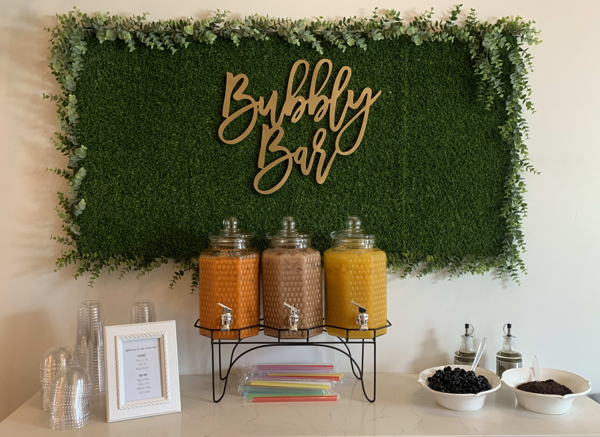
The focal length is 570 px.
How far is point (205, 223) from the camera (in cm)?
136.7
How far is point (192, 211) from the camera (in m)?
1.366
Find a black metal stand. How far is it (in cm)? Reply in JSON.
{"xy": [294, 342], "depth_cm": 130.0}
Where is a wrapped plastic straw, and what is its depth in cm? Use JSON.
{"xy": [286, 379], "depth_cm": 128.6}
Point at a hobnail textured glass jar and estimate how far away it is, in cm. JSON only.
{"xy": [291, 283], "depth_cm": 122.3}
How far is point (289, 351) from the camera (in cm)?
141.5
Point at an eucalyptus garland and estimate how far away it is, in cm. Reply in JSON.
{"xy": [317, 37], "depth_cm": 137.2}
